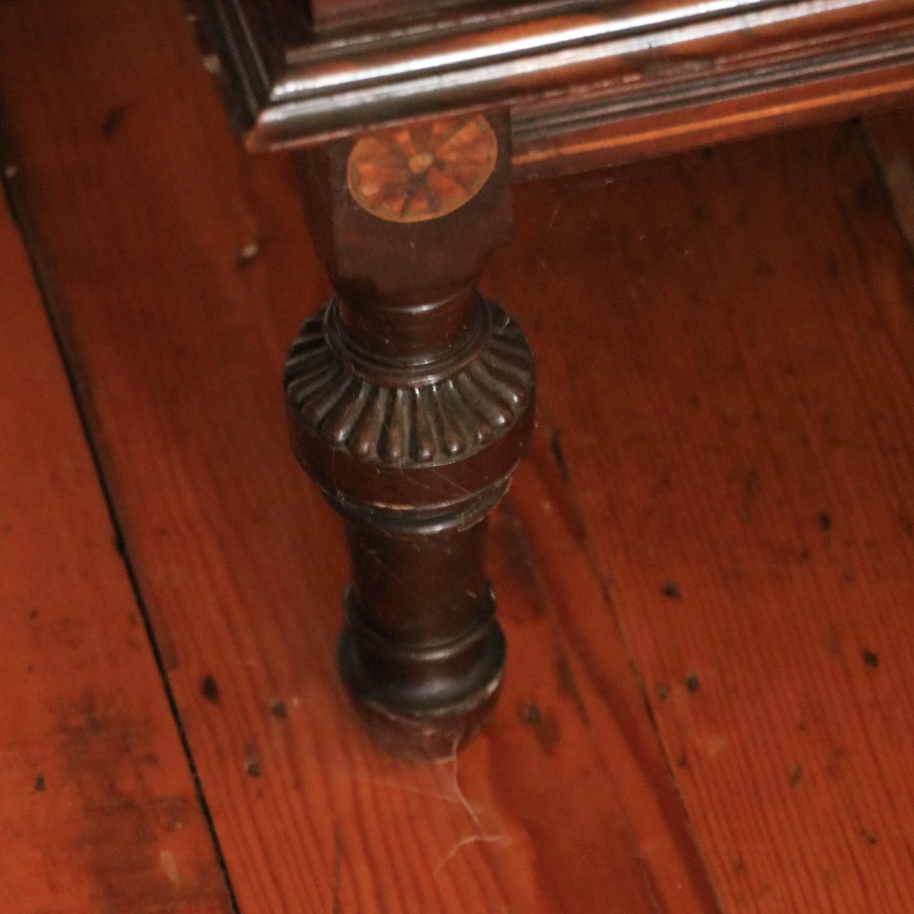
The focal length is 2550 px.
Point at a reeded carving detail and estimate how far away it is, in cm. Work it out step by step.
Location: (414, 405)
Endpoints: (287, 402), (532, 393)
Size in the image = √((532 - 287)² + (402 - 393)²) = 245 px
Real size ≈ 8.5 cm
Depth = focal length × real size / size in the image = 2550 × 8.5 / 245 = 88.5 cm
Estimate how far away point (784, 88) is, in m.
0.807
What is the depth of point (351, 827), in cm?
109.5
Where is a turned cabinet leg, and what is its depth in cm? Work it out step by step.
Location: (411, 414)
Endpoints: (406, 129), (420, 754)
Size in the image = √((420 - 406)² + (754 - 129)²) = 625 px
Real size ≈ 21.9 cm
Depth = focal length × real size / size in the image = 2550 × 21.9 / 625 = 89.4 cm
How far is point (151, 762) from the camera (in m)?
1.101
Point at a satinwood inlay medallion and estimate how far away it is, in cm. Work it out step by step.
Location: (422, 168)
Endpoints: (349, 188), (496, 147)
Size in the image = √((496 - 349)² + (188 - 147)²) = 153 px
Real size ≈ 4.7 cm
Depth = focal length × real size / size in the image = 2550 × 4.7 / 153 = 78.3 cm
